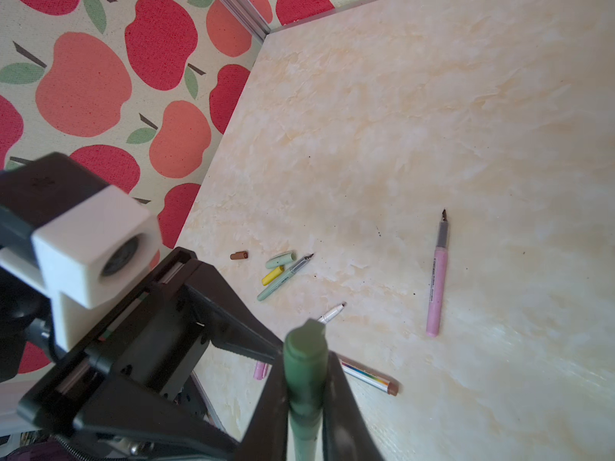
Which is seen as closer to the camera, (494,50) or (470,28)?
(494,50)

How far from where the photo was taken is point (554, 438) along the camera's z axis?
0.654ft

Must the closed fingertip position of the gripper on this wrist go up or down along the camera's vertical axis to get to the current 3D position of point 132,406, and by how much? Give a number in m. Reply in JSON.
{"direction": "down", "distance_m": 0.027}

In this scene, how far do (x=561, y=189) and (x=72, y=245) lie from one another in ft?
1.10

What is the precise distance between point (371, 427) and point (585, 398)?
0.581 ft

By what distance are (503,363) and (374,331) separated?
116 millimetres

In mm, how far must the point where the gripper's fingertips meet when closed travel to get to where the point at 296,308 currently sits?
287

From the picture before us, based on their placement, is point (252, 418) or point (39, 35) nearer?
point (252, 418)

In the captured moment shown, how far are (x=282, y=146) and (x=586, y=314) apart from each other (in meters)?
0.45

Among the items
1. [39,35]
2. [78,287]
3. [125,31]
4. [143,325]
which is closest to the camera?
[78,287]

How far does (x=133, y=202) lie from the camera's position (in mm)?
98

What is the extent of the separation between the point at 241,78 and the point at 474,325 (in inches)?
30.14

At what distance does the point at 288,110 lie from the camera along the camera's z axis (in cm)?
51.7

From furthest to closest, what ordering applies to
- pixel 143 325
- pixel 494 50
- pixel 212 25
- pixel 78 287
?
pixel 212 25, pixel 494 50, pixel 143 325, pixel 78 287

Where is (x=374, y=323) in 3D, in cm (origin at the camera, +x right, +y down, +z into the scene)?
(7.8, 9.9, 30.2)

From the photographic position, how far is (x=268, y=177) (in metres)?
0.50

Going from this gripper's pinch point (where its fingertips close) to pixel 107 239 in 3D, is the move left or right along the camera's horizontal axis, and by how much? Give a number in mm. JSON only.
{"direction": "left", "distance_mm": 66}

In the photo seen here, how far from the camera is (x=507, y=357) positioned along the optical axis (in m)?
0.23

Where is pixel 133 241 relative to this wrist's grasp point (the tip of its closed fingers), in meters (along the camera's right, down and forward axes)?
(-0.067, -0.042, 0.006)

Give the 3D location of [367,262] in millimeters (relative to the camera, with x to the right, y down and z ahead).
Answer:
(76, 37, 327)

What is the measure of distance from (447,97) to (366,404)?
349 mm

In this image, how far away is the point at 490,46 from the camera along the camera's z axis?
0.979 ft

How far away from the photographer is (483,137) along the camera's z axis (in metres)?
0.28

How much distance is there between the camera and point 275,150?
50.8cm

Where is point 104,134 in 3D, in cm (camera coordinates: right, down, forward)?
(-44.6, -19.8, 55.2)

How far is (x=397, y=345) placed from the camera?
11.09 inches
